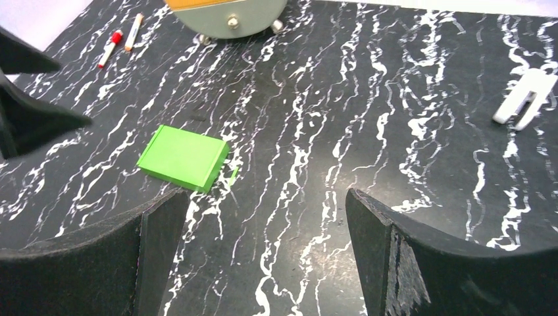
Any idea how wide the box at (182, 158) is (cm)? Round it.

9 cm

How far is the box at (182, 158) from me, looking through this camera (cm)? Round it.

45 cm

